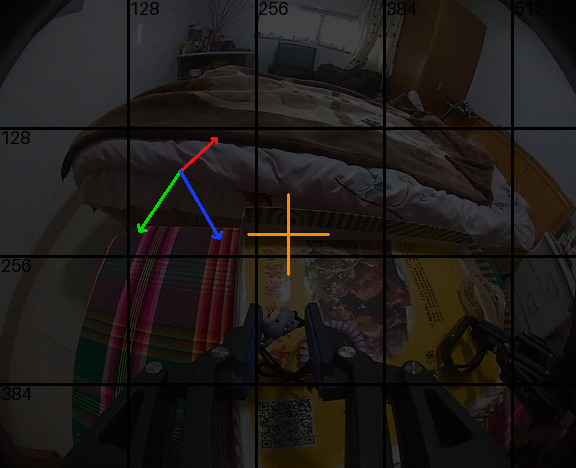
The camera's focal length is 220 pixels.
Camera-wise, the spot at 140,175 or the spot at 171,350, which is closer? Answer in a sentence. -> Pretty sure it's the spot at 171,350.
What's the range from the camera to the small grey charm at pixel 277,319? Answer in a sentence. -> The depth is 12.6 centimetres.
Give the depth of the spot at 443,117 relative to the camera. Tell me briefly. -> Depth: 133.5 centimetres.
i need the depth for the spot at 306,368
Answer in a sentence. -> It's 13.8 centimetres away.
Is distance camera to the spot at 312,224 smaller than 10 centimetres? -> no
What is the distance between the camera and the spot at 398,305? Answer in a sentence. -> The depth is 19.2 centimetres.
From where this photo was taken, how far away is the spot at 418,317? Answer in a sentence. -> That's 18.6 centimetres.
